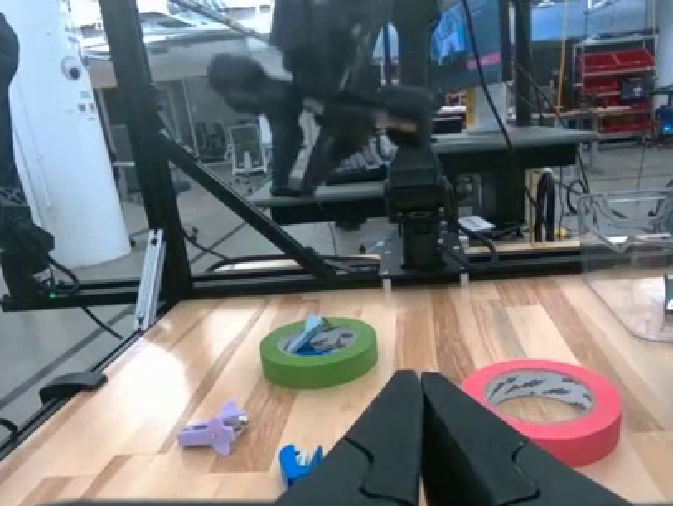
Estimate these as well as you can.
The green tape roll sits 40.7 centimeters from the gripper's fingertips.
